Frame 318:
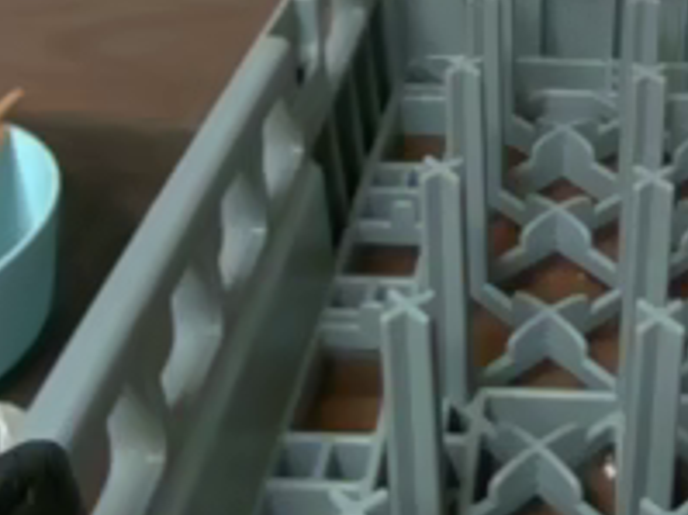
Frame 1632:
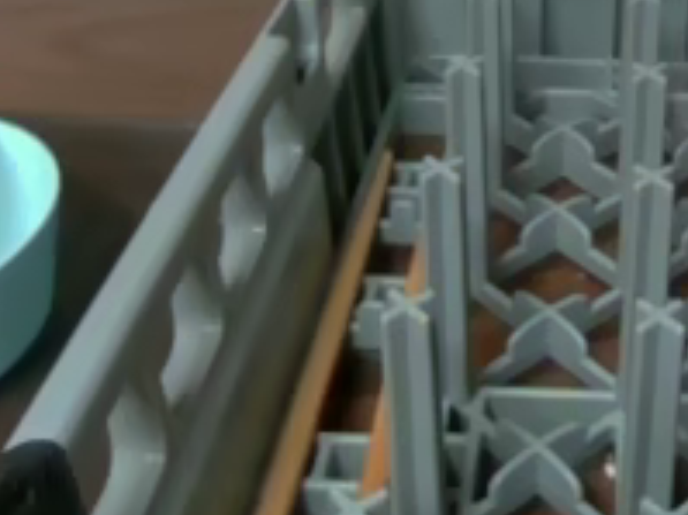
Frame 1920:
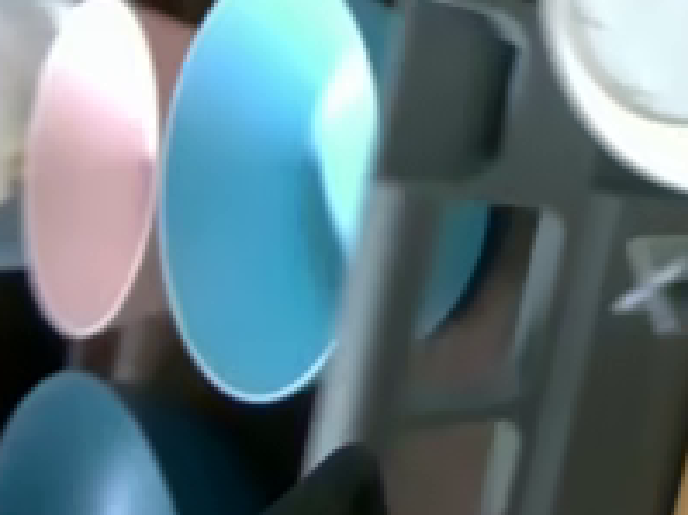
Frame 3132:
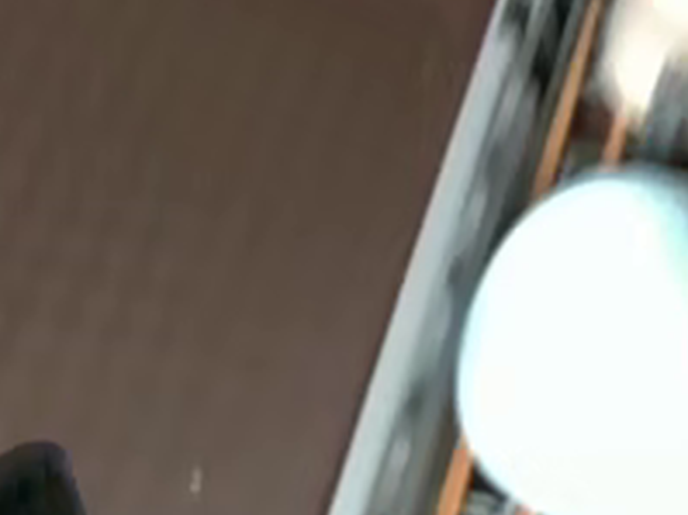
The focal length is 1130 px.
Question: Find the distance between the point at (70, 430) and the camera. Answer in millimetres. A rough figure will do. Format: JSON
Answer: {"result_mm": 433}

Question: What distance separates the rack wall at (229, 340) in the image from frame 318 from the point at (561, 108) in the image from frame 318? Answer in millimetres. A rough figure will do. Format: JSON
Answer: {"result_mm": 193}

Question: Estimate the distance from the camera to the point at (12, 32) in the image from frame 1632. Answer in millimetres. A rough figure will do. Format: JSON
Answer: {"result_mm": 573}

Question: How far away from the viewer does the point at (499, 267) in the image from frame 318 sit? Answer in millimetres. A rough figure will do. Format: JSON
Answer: {"result_mm": 354}

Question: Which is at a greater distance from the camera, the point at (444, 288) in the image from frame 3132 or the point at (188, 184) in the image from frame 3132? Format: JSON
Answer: {"result": "point at (188, 184) in the image from frame 3132"}

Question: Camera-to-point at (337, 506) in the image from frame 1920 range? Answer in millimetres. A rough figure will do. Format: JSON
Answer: {"result_mm": 90}

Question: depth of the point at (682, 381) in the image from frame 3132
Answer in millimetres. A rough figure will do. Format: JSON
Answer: {"result_mm": 281}

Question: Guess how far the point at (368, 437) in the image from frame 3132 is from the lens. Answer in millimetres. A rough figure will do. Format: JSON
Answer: {"result_mm": 317}

